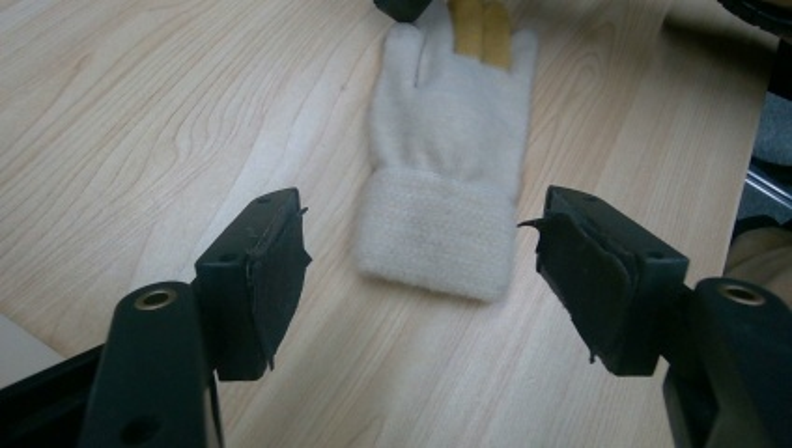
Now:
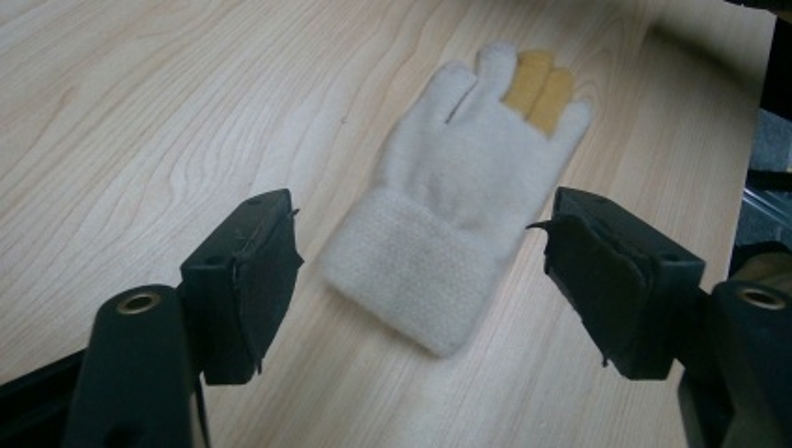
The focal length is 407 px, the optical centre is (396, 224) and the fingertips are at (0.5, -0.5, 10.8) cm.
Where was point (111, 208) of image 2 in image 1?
[120, 164]
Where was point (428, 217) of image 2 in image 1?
[437, 180]
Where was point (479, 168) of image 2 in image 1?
[464, 119]
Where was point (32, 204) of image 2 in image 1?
[48, 159]
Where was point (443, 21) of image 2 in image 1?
out of view
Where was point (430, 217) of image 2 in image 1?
[438, 180]
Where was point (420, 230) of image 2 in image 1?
[434, 195]
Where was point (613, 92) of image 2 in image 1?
[615, 64]
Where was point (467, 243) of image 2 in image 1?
[480, 192]
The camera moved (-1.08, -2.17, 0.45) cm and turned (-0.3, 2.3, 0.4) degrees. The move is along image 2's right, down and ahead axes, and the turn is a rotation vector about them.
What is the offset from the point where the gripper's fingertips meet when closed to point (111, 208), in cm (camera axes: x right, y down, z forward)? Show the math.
Match in image 1: (120, 164)
Lens distortion: small
Corrected for the turn = (120, 164) rotated by (0.3, -2.3, -0.4) degrees = (95, 162)
Parallax in y = 162 − 208 = -46 px
Pixels from centre = 162 − 224 = -62 px
Depth = (focal length × move down − pixels from centre × move ahead) / parallax = (407 × (-2.17) − (-62) × 0.45) / (-46) = (-883.19 − (-27.9)) / (-46) = -855.29 / (-46) = 18.6 cm
Right of the camera ≈ -13.2 cm
Down from the camera ≈ -0.7 cm
From the fingertips = (right, down, depth) − fingertips = (-13.2, -0.7, 18.6) − (0.5, -0.5, 10.8) = (-13.7, -0.2, 7.8) cm
Between the fingers? no
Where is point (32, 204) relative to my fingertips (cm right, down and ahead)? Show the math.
Match in image 1: (48, 159)
Lens distortion: small
Corrected for the turn = (48, 159) rotated by (0.3, -2.3, -0.4) degrees = (18, 157)
Parallax in y = 157 − 204 = -47 px
Pixels from centre = 157 − 224 = -67 px
Depth = (focal length × move down − pixels from centre × move ahead) / parallax = (407 × (-2.17) − (-67) × 0.45) / (-47) = (-883.19 − (-30.15)) / (-47) = -853.04 / (-47) = 18.1 cm
Right of the camera ≈ -16.4 cm
Down from the camera ≈ -0.9 cm
From the fingertips = (right, down, depth) − fingertips = (-16.4, -0.9, 18.1) − (0.5, -0.5, 10.8) = (-16.9, -0.4, 7.3) cm
Between the fingers? no
